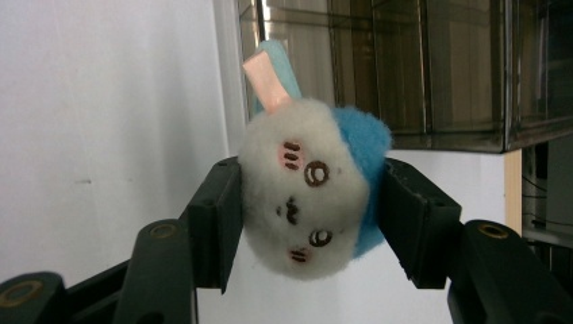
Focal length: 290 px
Q: depth from camera for pixel (429,41)
A: I'd say 13.9 centimetres.
Q: Pixel (54,230) closer than pixel (269,135)? Return a boolean.
A: false
Q: Check: pixel (93,294) nearer than 9 centimetres to camera? Return a boolean.
A: true
Q: How far away does pixel (39,111) sit from the point where this was shot?
A: It's roughly 12.7 centimetres from the lens.
Q: Would you say pixel (465,20) lies more than 20 centimetres from where the camera is? Return a boolean.
A: false
Q: Tell me the distance from the viewpoint to pixel (129,20).
A: It's roughly 14.1 centimetres from the lens.
Q: Pixel (269,135) to pixel (54,230), how far?
A: 11.9 centimetres
